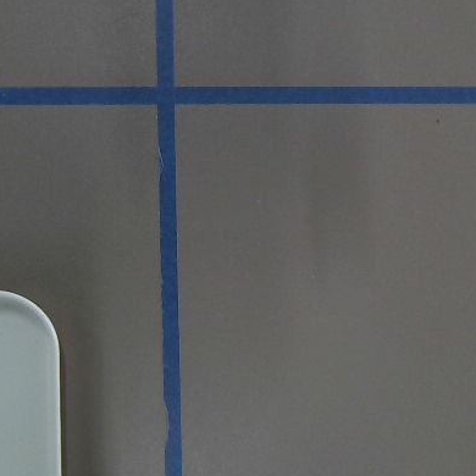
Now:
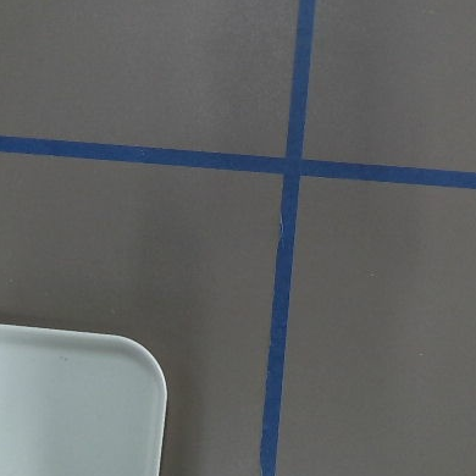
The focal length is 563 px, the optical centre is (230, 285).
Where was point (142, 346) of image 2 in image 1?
[27, 299]
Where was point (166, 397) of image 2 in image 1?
[59, 348]
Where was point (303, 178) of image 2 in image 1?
[177, 107]
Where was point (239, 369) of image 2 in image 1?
[133, 311]
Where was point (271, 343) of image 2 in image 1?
[163, 281]
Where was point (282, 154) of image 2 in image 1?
[153, 83]
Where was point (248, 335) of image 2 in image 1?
[138, 275]
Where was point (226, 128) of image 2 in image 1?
[90, 60]
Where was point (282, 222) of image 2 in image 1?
[161, 155]
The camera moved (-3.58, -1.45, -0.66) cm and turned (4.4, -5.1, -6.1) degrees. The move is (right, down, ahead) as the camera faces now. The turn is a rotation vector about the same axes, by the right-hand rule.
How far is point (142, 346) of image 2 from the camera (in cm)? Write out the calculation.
In image 1: (27, 299)
Lens distortion: small
Without the rotation = (27, 299) rotated by (-4.4, 5.1, 6.1) degrees = (79, 323)
Disparity in x = 79 − 142 = -63 px
Pixels from centre = 79 − 230 = -151 px
Depth = (focal length × move right − pixels from centre × move ahead) / disparity = (563 × (-3.58) − (-151) × (-0.66)) / (-63) = (-2015.54 − 99.66) / (-63) = -2115.2 / (-63) = 33.6 cm
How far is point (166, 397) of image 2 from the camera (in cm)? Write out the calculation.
In image 1: (59, 348)
Lens distortion: small
Without the rotation = (59, 348) rotated by (-4.4, 5.1, 6.1) degrees = (103, 374)
Disparity in x = 103 − 166 = -63 px
Pixels from centre = 103 − 230 = -127 px
Depth = (focal length × move right − pixels from centre × move ahead) / disparity = (563 × (-3.58) − (-127) × (-0.66)) / (-63) = (-2015.54 − 83.82) / (-63) = -2099.36 / (-63) = 33.3 cm
